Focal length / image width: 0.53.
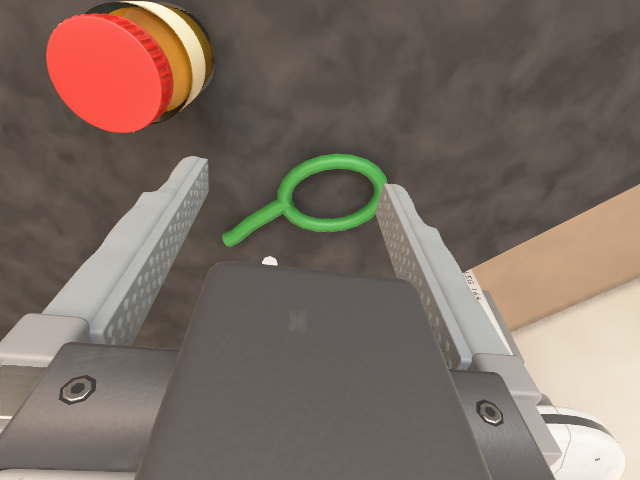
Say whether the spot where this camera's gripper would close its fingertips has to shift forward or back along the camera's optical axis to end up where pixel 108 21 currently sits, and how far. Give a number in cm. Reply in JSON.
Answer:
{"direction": "forward", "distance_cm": 2.6}

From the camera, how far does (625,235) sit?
4.512 ft

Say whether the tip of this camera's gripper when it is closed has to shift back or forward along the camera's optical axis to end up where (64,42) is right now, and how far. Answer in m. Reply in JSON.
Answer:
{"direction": "forward", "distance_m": 0.031}

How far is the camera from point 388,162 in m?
0.384

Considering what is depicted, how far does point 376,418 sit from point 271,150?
36.0 cm

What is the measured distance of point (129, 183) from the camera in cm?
38.7

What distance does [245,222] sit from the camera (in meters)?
0.403

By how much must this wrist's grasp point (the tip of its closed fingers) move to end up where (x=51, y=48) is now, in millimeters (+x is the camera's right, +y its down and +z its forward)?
(-141, -84, 32)

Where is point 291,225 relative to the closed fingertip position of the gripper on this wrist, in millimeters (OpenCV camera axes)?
(-23, 7, 259)

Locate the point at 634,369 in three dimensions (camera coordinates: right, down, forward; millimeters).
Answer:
(1172, 483, 1305)

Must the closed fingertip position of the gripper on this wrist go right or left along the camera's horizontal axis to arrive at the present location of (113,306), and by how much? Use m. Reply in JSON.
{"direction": "left", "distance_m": 0.036}

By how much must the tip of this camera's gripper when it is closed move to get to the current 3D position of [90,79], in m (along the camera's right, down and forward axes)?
(-0.125, -0.070, 0.042)

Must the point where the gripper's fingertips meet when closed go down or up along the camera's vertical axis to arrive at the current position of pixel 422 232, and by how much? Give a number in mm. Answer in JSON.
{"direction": "down", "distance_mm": 22}

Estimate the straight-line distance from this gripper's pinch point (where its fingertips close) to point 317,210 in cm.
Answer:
24.9

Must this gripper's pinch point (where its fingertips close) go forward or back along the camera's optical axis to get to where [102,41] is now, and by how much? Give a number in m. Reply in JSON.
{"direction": "forward", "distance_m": 0.031}

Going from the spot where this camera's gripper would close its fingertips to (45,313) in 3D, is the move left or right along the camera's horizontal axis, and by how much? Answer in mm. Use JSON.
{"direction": "left", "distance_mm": 48}

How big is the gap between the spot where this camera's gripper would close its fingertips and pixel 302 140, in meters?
0.216

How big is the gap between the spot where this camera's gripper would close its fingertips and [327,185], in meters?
0.234

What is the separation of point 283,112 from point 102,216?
247 millimetres

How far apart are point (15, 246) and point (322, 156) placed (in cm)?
39.2
